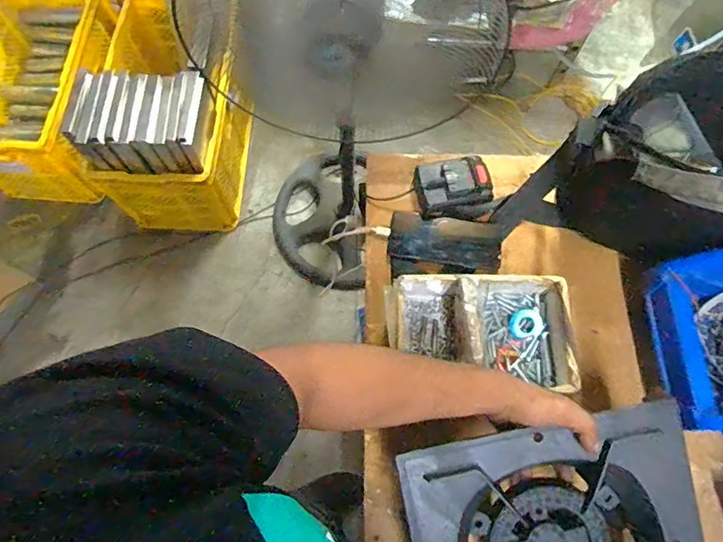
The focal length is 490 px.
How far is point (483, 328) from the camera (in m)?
0.597
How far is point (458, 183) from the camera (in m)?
0.709
